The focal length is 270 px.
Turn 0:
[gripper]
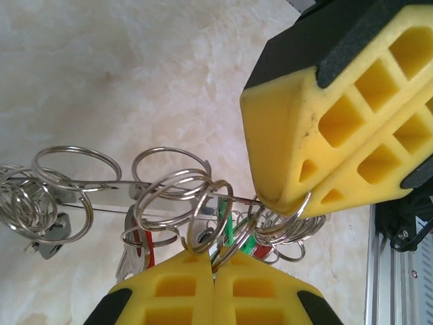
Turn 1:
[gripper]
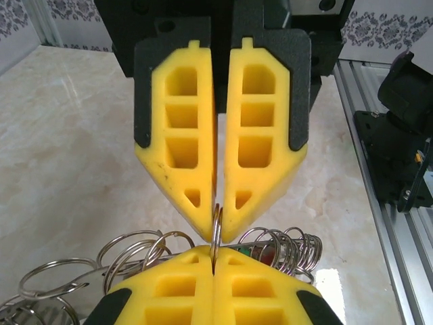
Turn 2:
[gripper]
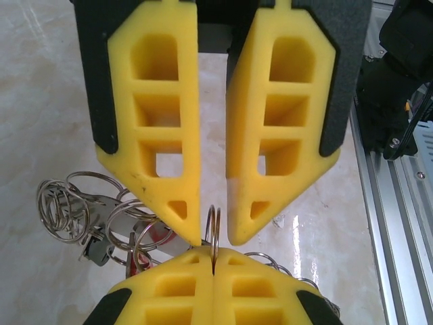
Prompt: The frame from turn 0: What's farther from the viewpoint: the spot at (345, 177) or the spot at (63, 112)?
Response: The spot at (63, 112) is deeper.

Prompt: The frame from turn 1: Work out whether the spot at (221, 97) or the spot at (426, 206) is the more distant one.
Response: I think the spot at (426, 206).

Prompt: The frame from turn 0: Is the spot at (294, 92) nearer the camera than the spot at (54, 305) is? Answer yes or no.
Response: Yes.

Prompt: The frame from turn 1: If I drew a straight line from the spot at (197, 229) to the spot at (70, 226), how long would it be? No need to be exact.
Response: About 12in apart.

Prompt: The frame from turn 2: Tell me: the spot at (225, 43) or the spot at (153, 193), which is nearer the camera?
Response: The spot at (153, 193), by the look of it.

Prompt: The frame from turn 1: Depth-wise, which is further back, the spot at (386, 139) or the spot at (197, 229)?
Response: The spot at (386, 139) is the farther one.

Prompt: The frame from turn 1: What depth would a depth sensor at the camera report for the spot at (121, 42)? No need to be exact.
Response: Around 4in.

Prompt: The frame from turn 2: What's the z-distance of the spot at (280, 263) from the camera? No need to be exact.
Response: Estimated at 10in.

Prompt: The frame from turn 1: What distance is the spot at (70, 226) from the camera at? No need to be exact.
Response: Depth: 13in.

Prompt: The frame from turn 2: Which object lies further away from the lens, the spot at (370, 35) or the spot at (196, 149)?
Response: The spot at (370, 35), it's more distant.

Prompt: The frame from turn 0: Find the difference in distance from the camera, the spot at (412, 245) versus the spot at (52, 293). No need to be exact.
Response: 7in farther.

